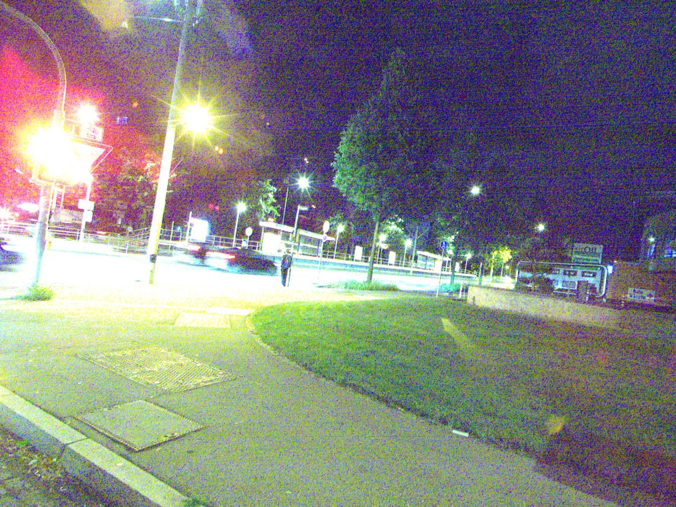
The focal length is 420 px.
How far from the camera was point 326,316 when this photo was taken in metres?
8.30

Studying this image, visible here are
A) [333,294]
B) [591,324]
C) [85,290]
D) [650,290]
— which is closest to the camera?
[591,324]

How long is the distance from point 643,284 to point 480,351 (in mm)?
61164

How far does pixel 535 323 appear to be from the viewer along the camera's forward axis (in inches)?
261

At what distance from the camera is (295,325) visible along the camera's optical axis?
7.57 meters

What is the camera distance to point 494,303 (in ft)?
26.4

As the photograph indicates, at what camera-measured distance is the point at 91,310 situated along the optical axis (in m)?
7.94

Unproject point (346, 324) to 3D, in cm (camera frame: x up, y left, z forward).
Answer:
(-121, -15, 736)

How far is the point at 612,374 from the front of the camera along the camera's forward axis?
4926mm

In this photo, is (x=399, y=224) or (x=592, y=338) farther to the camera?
(x=399, y=224)

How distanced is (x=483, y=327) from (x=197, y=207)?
7129 cm

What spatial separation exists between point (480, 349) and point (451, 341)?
45cm

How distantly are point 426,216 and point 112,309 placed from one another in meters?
20.2

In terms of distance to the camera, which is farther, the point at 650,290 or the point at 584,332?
the point at 650,290

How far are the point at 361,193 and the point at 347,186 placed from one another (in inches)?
41.0

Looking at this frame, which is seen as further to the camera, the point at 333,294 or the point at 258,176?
the point at 258,176

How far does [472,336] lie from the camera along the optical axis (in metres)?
6.19

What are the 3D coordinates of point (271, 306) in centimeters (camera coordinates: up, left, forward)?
(-127, 165, 1049)

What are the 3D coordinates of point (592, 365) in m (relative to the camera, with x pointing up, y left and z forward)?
(-1.39, -3.29, 5.17)

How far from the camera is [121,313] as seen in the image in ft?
26.1

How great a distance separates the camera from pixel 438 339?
615 cm

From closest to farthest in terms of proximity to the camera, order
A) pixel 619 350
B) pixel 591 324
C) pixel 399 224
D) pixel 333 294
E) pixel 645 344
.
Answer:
pixel 619 350
pixel 645 344
pixel 591 324
pixel 333 294
pixel 399 224

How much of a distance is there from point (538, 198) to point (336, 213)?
106 feet
